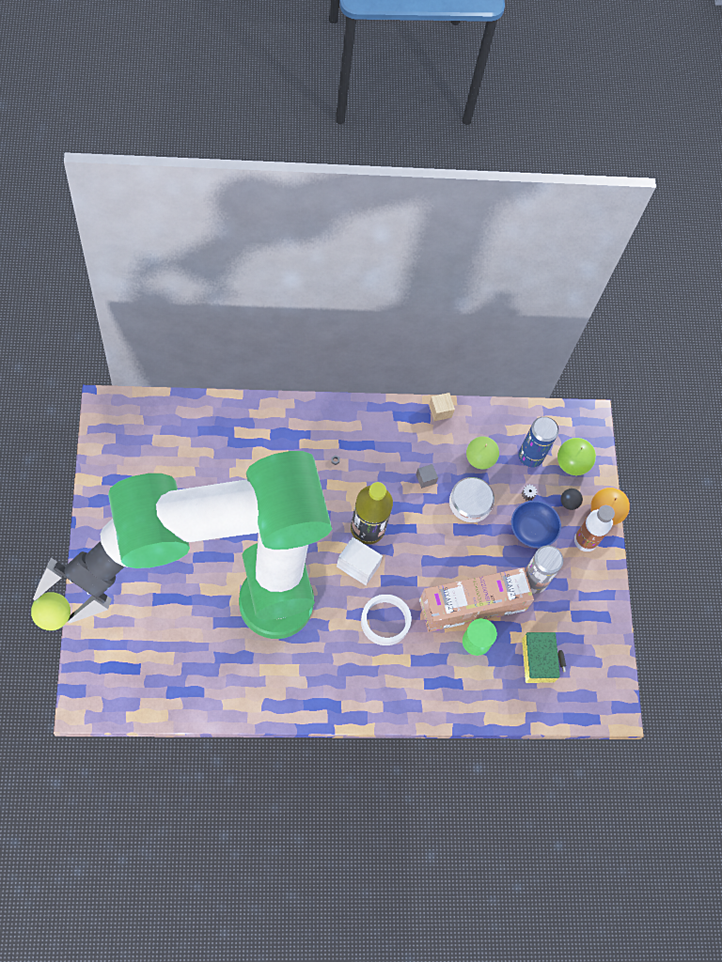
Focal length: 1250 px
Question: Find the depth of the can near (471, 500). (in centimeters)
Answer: 241

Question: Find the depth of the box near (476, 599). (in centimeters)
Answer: 230

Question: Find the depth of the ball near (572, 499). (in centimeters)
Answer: 243

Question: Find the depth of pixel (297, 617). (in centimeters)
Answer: 229

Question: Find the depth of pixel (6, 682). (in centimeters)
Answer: 297

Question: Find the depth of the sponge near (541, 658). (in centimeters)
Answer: 230

